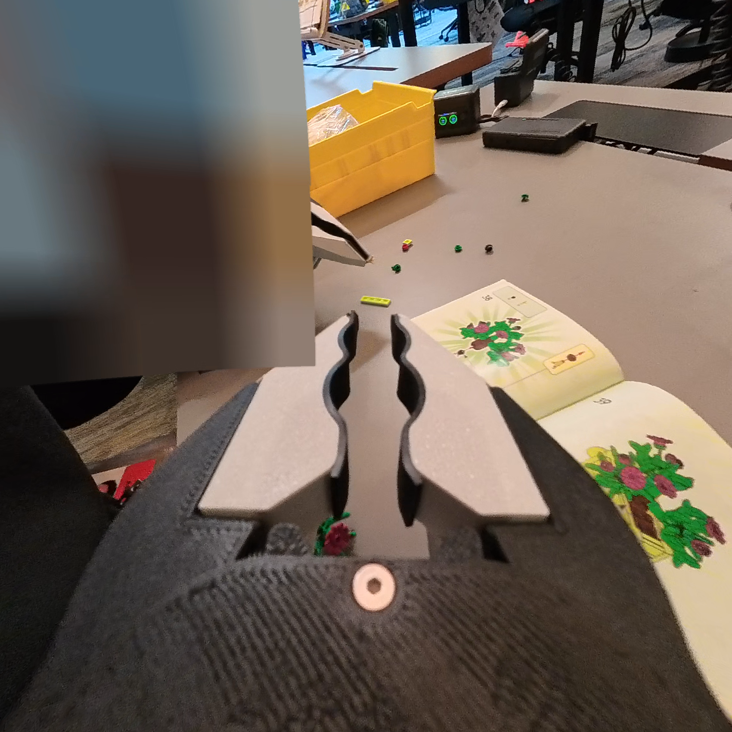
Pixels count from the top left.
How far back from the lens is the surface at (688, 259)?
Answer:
Estimated at 26.9 cm.
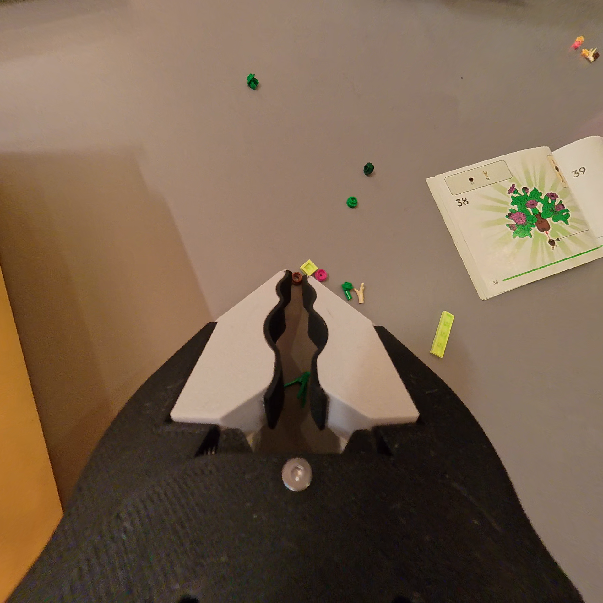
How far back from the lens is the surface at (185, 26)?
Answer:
Estimated at 18.4 cm.
